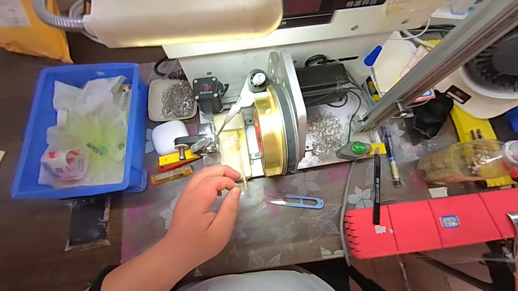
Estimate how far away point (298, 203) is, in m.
0.416
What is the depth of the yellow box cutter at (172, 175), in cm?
42.6
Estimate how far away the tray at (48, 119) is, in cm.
42.1
